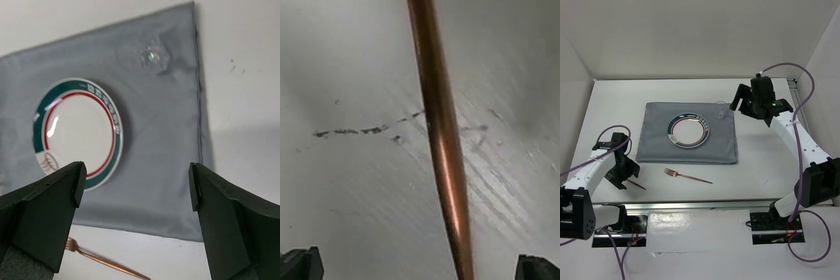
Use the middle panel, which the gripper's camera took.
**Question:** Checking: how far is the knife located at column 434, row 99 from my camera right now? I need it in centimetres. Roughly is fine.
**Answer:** approx. 16 cm

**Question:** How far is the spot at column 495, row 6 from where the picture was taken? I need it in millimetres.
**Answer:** approx. 141 mm

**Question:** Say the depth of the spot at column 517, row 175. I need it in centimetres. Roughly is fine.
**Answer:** approx. 17 cm

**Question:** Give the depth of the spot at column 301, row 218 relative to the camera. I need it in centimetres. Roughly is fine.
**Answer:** approx. 19 cm

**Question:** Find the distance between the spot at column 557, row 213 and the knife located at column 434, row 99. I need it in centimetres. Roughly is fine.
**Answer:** approx. 6 cm

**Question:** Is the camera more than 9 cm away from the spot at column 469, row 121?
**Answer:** yes

